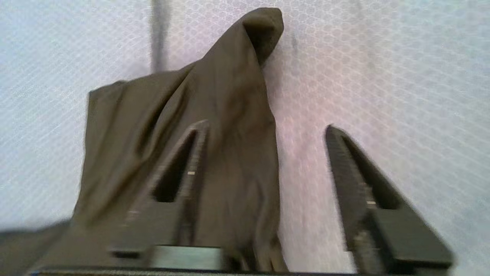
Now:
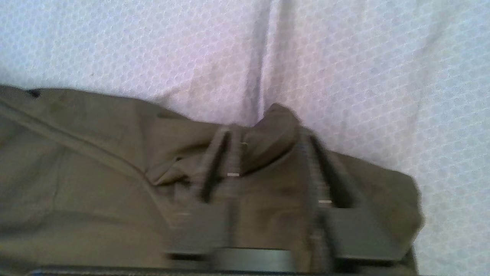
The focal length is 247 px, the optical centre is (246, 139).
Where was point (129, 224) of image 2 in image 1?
out of view
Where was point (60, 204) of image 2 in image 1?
out of view
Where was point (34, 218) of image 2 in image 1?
out of view
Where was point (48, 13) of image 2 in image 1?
out of view
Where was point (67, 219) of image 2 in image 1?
out of view
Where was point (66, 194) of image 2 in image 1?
out of view
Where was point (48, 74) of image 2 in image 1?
out of view
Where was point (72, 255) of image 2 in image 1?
out of view
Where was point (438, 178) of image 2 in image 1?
out of view
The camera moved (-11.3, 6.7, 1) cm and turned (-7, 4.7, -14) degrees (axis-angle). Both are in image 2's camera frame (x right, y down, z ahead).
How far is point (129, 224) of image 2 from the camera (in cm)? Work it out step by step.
Match in image 1: out of view, so can't triangulate
Depth ≈ 18.3 cm
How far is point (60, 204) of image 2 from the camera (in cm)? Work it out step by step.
Match in image 1: out of view, so can't triangulate
Depth ≈ 18.8 cm
